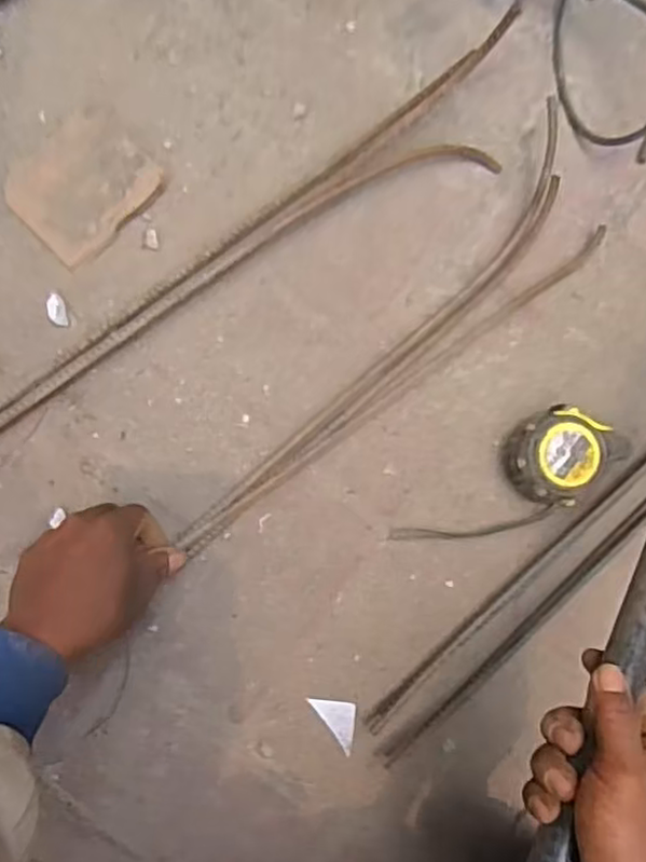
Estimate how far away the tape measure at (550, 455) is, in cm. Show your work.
Opposite edges: (500, 455), (613, 455)
True span ≈ 9.3 cm
Span in pixels = 613 − 500 = 113 px
Focal length ≈ 720 px
Depth = focal length × true span ÷ span in pixels = 720 × 9.3 ÷ 113 = 59.3 cm
